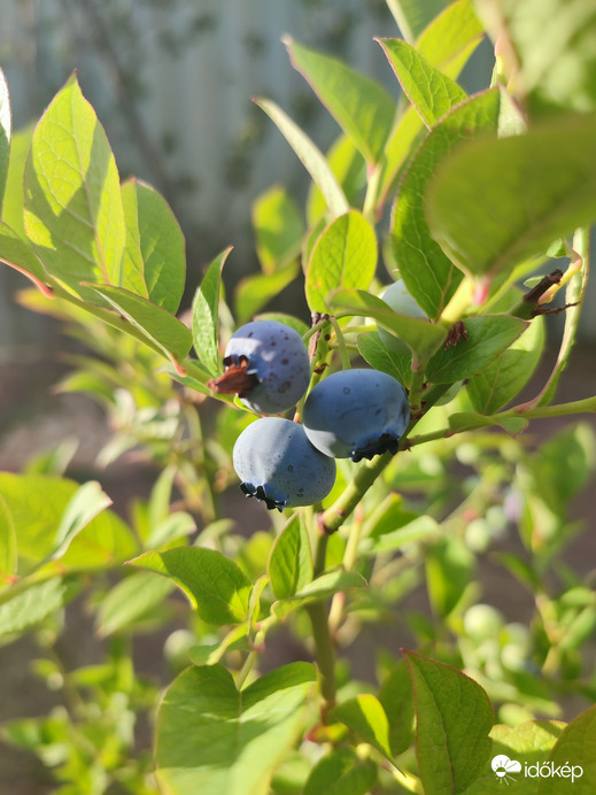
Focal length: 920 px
**Question:** would the blueberry at column 356, row 414 be more than 27 millimetres across
**Answer:** No.

**Question:** Estimate the distance from the camera to the blueberry at column 356, row 414. [millimeters]
**Answer:** About 127 millimetres.

